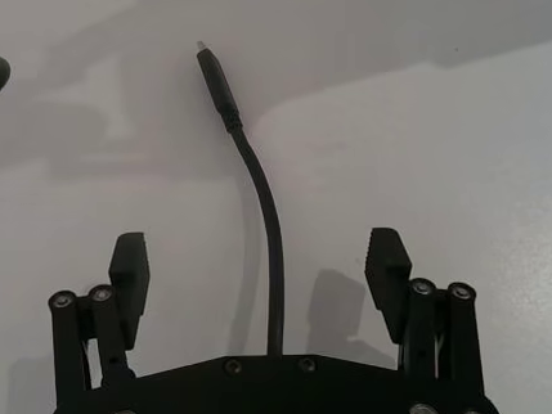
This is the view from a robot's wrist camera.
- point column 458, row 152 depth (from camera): 9.4 inches
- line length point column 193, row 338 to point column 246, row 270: 1.5 inches
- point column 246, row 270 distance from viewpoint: 8.7 inches
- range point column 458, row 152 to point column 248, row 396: 6.6 inches
